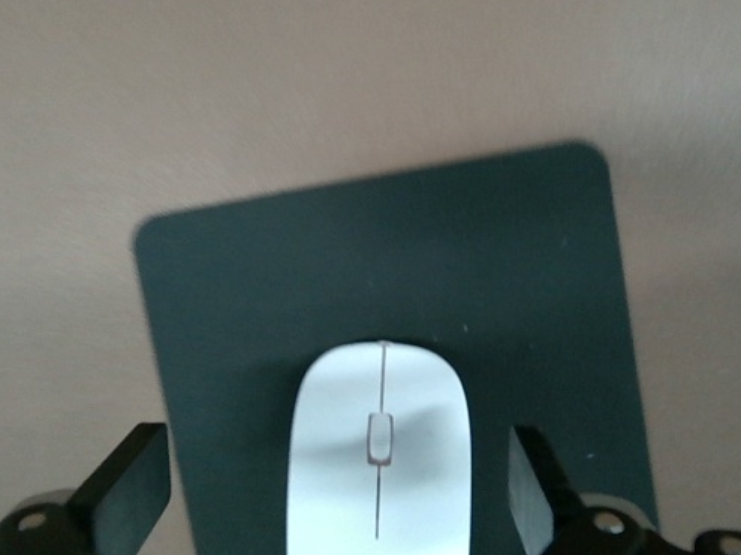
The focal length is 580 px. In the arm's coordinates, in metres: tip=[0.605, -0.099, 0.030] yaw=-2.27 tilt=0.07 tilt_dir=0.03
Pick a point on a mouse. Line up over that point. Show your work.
Mouse: at (380, 471)
Where the gripper would land: (344, 441)
Gap right in the image ≈ 0.011 m
Gap up in the image ≈ -0.010 m
Image right, in the arm's axes = (cos(yaw), sin(yaw)) = (cos(-2.27), sin(-2.27)) = (-0.644, -0.765)
Image up, in the arm's axes = (-sin(yaw), cos(yaw)) = (0.765, -0.644)
Move = gap right × image right + gap up × image up = 0.011 × (-0.644, -0.765) + (-0.010) × (0.765, -0.644) = (-0.015, -0.002) m
Goal = tip + move = (0.605, -0.099) + (-0.015, -0.002) = (0.590, -0.101) m
Length of the move = √((-0.015)² + (-0.002)²) = 0.015 m
Lined up to begin with (within 0.02 m)? 0.015 < 0.02, so yes
